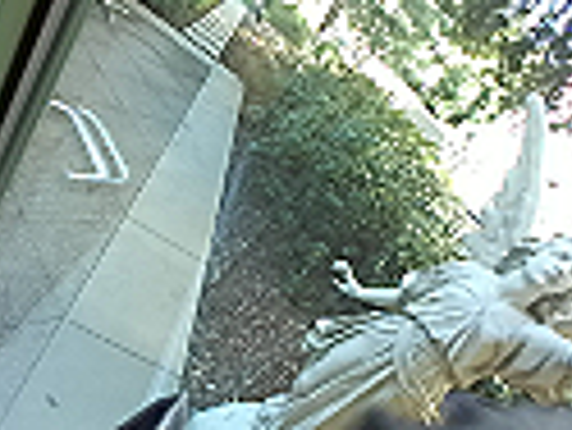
Depth of the point at (391,386) from the viewer? (Unit: meters) No need to be exact.
It's 1.03 m away.
the depth at the point at (514,299)? (Unit: meters) No need to be exact.
0.96 m or so.
The point at (6,409) further away than the point at (386,391)?
Yes
What depth would a depth sensor at the camera report for the point at (377,400)? (Unit: meters) No need to be exact.
The depth is 1.04 m.
Depth to the point at (391,377), please. (Unit: meters) No need to be exact.
Its depth is about 1.03 m.
camera to the point at (514,340) distance pls
(Unit: meters) No need to be exact.
Somewhere near 0.97 m.
What is the Euclidean distance between the point at (386,391) and the point at (514,340)? (Unit: meters) No need to be exact.
Around 0.31 m.
